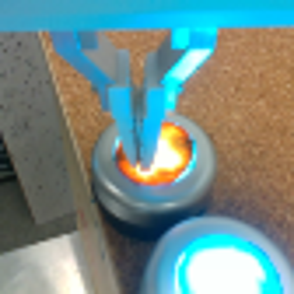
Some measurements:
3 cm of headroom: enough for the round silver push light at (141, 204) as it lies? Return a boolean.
False
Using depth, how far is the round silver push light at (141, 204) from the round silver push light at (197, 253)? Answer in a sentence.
distance from the round silver push light at (141, 204) to the round silver push light at (197, 253) is roughly 3.7 cm
